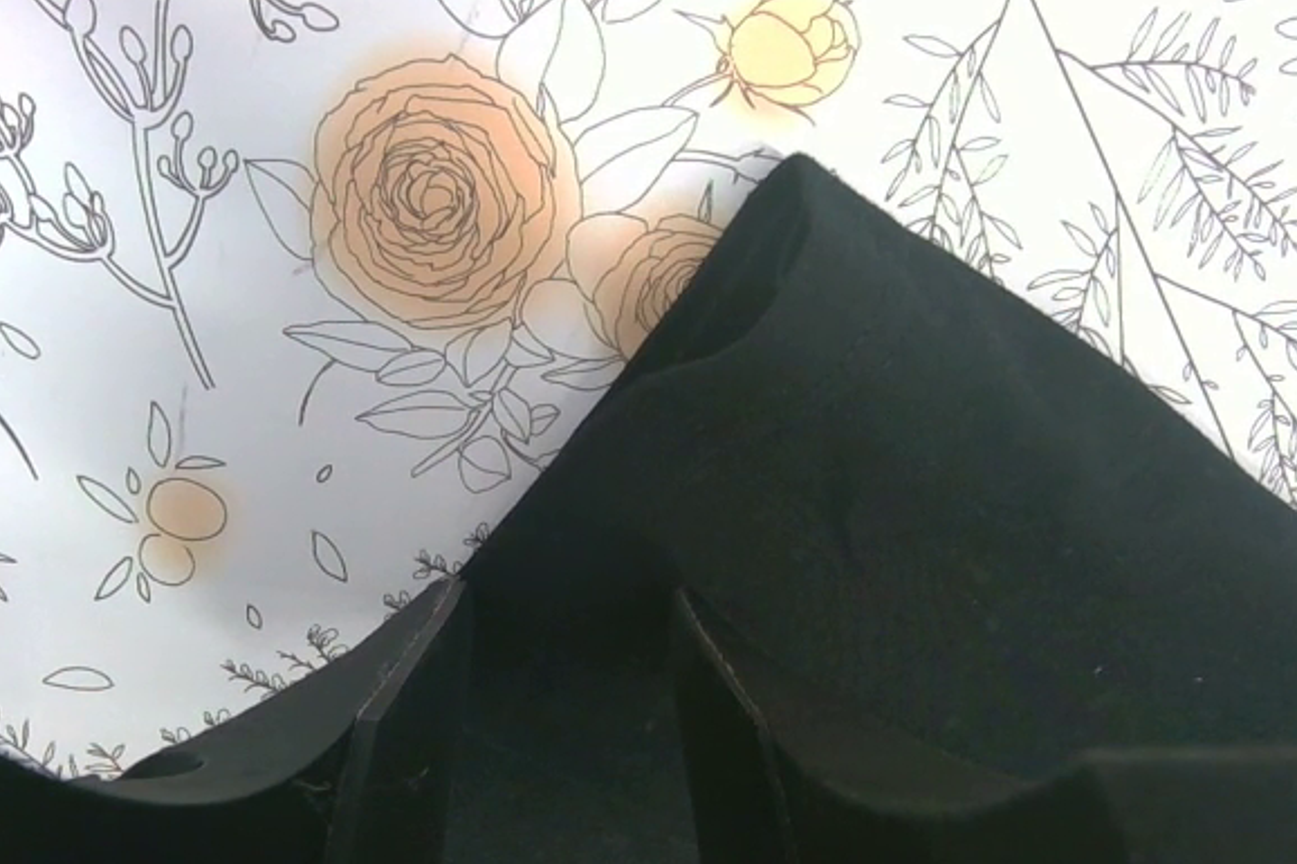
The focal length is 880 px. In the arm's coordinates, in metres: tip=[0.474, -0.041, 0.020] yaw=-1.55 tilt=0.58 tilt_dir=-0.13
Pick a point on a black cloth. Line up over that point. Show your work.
Black cloth: pixel (939, 508)
Spot straight below the gripper: (560, 599)
Offset right in the picture ≈ 0.063 m
Offset up in the picture ≈ 0.016 m
Picture right, in the arm's axes = (cos(yaw), sin(yaw)) = (cos(-1.55), sin(-1.55)) = (0.021, -1.000)
Picture up, in the arm's axes = (-sin(yaw), cos(yaw)) = (1.000, 0.021)
Move = offset right × picture right + offset up × picture up = 0.063 × (0.021, -1.000) + 0.016 × (1.000, 0.021) = (0.017, -0.063) m
Goal = tip + move = (0.474, -0.041) + (0.017, -0.063) = (0.491, -0.104) m
Distance to move = √(0.017² + (-0.063)²) = 0.065 m
Already lined up (within 0.02 m)? 0.065 ≥ 0.02, so no
